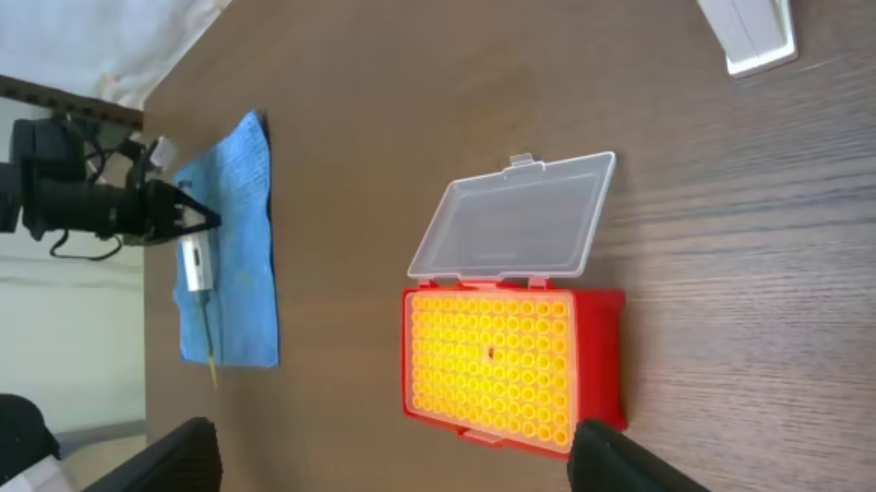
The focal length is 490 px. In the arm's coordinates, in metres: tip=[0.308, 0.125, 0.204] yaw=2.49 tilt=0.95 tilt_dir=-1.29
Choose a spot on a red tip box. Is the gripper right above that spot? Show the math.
Red tip box: pixel (509, 368)
Spot straight below the gripper: (726, 354)
Gap right in the picture ≈ -0.087 m
Gap up in the picture ≈ -0.014 m
Picture right, in the arm's axes = (cos(yaw), sin(yaw)) = (cos(2.49), sin(2.49)) = (-0.795, 0.606)
Picture up, in the arm's axes = (-sin(yaw), cos(yaw)) = (-0.606, -0.795)
Move = gap right × picture right + gap up × picture up = -0.087 × (-0.795, 0.606) + (-0.014) × (-0.606, -0.795) = (0.078, -0.042) m
Target = tip + move = (0.308, 0.125) + (0.078, -0.042) = (0.386, 0.083) m
Distance to move = √(0.078² + (-0.042)²) = 0.089 m
Lined up (within 0.02 m)? 0.089 ≥ 0.02, so no
